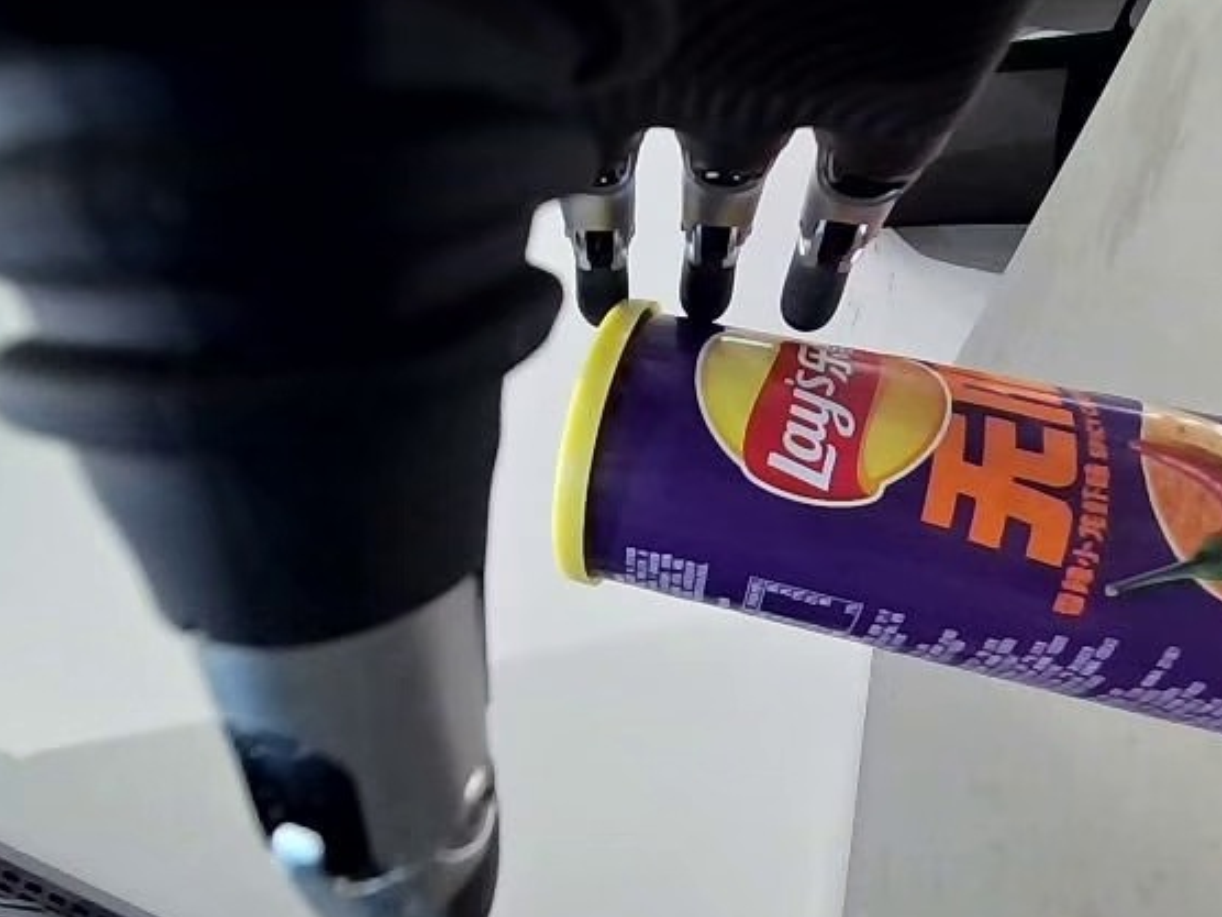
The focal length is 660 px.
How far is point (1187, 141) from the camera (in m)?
0.432
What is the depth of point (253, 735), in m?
0.066
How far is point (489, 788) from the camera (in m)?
0.080
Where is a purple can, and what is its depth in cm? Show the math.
Pixel: (1108, 550)
Endpoints: (930, 658), (991, 377)
Apparent size = √((991 - 930)² + (658 - 377)²) = 288 px
Physical size ≈ 6.0 cm
Depth = focal length · physical size / apparent size = 660 · 6.0 / 288 = 13.8 cm
